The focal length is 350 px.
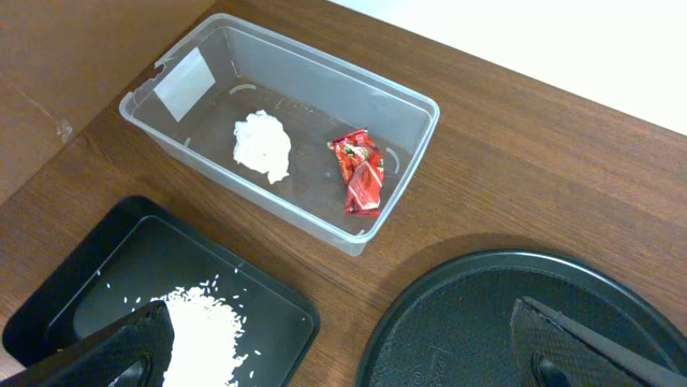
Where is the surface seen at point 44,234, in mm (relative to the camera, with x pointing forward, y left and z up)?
(417, 364, -49)

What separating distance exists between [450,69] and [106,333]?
553 mm

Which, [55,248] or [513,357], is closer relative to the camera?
[513,357]

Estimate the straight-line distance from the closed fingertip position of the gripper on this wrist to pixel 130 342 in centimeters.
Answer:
5.0

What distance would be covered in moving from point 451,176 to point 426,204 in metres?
0.054

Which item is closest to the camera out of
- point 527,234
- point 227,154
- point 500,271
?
point 500,271

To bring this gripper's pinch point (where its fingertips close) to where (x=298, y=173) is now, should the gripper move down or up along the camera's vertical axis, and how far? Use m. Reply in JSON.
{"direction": "up", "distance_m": 0.060}

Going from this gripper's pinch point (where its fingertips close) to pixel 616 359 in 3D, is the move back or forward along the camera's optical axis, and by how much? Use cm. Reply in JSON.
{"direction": "back", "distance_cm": 3.4}

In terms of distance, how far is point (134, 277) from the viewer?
0.390 m

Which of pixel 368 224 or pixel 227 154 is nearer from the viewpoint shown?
pixel 368 224

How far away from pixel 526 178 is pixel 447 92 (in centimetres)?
16.7

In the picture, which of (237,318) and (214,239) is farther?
(214,239)

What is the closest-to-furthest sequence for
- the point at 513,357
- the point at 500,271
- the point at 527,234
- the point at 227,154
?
the point at 513,357
the point at 500,271
the point at 527,234
the point at 227,154

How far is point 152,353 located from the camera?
86 mm

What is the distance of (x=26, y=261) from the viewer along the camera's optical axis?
0.403 metres

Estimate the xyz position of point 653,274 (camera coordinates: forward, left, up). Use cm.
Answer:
(39.8, -35.5, -9.2)

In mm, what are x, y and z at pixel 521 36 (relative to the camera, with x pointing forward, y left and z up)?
(485, -247, 222)

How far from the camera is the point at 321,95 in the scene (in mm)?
466

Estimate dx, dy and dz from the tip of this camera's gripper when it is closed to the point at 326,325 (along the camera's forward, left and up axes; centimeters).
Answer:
(28.0, 1.9, -10.7)

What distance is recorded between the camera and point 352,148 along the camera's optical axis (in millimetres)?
431

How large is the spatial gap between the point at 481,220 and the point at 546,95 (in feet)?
0.780

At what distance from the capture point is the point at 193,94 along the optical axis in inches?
18.09

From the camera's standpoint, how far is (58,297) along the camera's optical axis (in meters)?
0.367

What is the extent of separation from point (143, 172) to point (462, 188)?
41.5 cm

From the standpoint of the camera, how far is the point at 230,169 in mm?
453

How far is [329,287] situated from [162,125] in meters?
0.288

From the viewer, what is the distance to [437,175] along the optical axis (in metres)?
0.454
